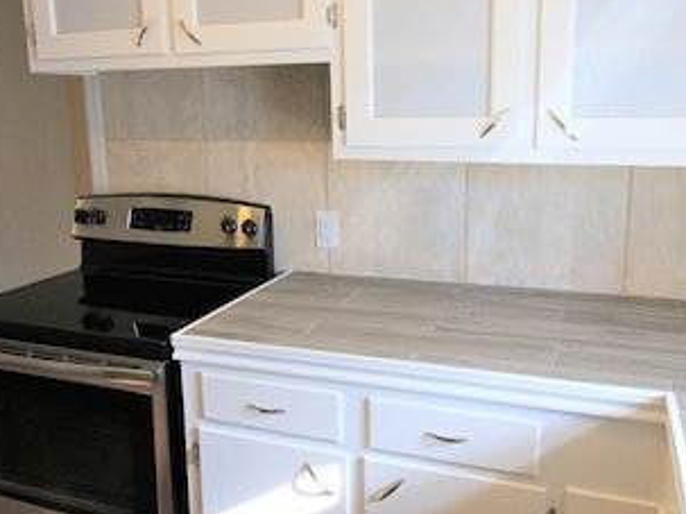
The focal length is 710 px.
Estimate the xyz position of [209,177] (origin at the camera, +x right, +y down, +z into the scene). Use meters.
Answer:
(-0.45, -0.27, 2.39)

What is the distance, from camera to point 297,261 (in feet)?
7.57

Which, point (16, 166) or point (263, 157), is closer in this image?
point (263, 157)

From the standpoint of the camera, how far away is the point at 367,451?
1624 mm

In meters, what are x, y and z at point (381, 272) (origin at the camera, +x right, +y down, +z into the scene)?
(0.12, 0.05, 2.20)

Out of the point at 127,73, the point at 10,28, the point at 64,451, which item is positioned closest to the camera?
the point at 64,451

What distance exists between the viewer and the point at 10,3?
141 inches

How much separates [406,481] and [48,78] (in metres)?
2.90

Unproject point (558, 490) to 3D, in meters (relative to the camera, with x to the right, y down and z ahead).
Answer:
(0.44, 0.48, 1.47)

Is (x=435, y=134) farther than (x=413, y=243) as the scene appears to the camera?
No

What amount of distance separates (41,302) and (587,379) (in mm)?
1539

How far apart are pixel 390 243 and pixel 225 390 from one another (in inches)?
27.9

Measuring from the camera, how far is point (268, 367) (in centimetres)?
168

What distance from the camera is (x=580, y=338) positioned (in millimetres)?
1648

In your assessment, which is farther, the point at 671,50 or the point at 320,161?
the point at 320,161

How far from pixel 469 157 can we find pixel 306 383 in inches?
26.2

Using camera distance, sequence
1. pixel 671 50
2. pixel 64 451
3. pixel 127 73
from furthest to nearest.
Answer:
pixel 127 73
pixel 64 451
pixel 671 50

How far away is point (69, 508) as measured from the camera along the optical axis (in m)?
2.00

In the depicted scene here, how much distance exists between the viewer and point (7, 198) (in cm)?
383

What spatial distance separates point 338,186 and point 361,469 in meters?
0.90

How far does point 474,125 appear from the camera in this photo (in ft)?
5.55

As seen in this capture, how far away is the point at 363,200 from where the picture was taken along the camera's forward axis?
218cm

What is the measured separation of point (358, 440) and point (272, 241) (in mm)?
857
